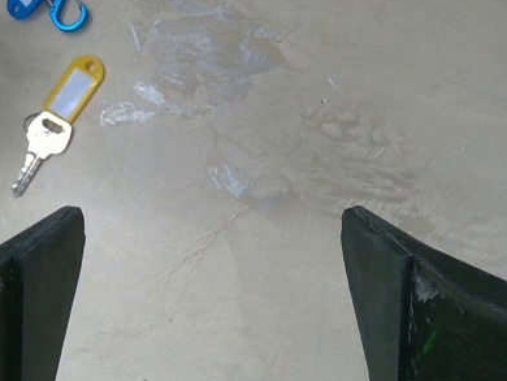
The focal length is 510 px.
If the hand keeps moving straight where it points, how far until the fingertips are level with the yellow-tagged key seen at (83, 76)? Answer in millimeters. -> 157 mm.
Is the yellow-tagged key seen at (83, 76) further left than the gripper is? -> Yes.
